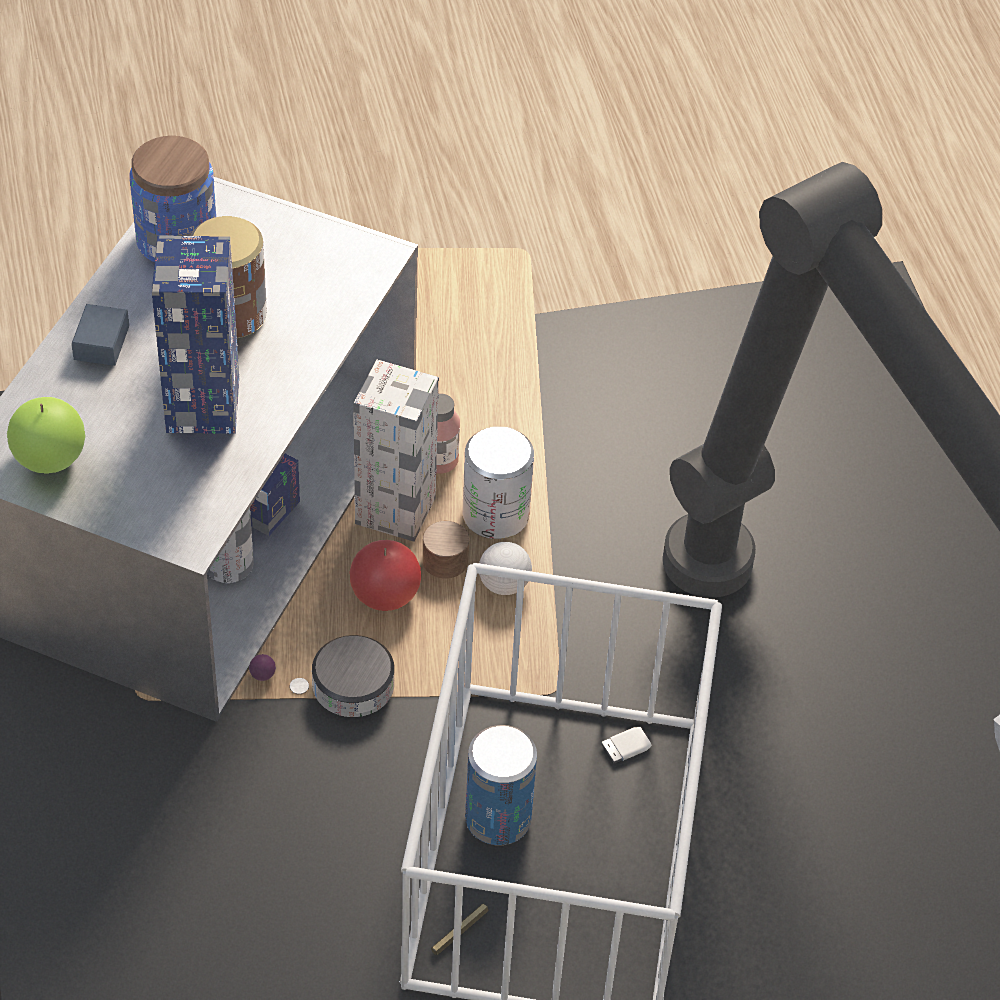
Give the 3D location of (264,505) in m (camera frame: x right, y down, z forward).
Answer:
(-0.251, 0.006, 2.622)

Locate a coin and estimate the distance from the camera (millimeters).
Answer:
[299, 686], 2541 millimeters

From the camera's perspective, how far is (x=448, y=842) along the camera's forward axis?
2.433 meters

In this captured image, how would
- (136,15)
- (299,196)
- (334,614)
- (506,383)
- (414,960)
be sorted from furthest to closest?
1. (136,15)
2. (299,196)
3. (506,383)
4. (334,614)
5. (414,960)

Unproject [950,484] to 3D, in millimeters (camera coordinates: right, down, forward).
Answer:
(505, -17, 2753)

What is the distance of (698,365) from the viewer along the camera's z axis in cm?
285.3

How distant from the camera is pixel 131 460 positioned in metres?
2.408

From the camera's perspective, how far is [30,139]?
431.8 centimetres

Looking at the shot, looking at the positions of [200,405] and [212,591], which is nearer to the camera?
[200,405]

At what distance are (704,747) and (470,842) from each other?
0.874 feet

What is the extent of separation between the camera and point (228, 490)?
7.837ft

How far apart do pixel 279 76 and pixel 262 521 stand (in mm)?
1973

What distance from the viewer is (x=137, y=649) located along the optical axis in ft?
8.108

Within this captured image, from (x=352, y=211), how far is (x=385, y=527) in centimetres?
165.8

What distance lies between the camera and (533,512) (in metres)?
2.703

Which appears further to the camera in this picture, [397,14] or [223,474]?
[397,14]

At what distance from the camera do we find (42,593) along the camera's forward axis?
2468mm

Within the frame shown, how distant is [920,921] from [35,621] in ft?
3.078
